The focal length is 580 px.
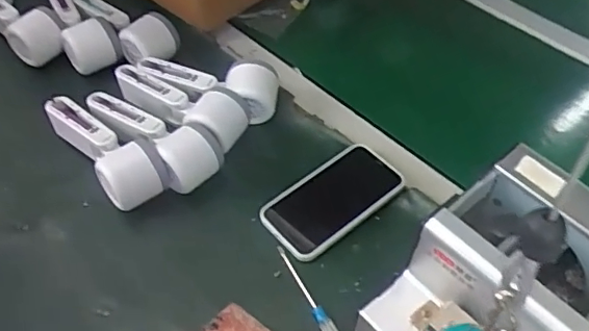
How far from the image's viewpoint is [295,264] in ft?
1.810

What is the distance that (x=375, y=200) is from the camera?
23.24 inches

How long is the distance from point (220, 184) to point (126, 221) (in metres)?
0.101

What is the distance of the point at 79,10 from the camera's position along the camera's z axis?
74.4cm

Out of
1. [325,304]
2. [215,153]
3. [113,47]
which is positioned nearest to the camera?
[325,304]

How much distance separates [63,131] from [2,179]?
0.080m

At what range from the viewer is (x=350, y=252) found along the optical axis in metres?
0.563

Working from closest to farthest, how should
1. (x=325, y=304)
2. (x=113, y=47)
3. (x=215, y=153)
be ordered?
(x=325, y=304) < (x=215, y=153) < (x=113, y=47)

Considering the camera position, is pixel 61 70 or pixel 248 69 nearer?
pixel 248 69

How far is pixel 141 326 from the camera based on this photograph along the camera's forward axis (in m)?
0.518

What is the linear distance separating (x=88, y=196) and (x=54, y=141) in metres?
0.086

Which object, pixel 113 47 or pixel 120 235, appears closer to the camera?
pixel 120 235

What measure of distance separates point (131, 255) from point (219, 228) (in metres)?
0.088

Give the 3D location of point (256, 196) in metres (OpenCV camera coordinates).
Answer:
(-0.039, 0.031, 0.589)

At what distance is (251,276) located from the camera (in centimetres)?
55.1

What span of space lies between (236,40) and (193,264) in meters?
0.334

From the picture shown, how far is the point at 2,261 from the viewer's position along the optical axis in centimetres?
56.0

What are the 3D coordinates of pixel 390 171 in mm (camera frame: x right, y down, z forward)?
(101, 6, 609)

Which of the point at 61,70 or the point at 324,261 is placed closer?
the point at 324,261

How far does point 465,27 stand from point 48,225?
620 mm

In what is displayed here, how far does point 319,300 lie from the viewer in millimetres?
537

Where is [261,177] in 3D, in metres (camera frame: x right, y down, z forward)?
(-0.034, 0.013, 0.606)

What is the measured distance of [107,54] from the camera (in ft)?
2.299
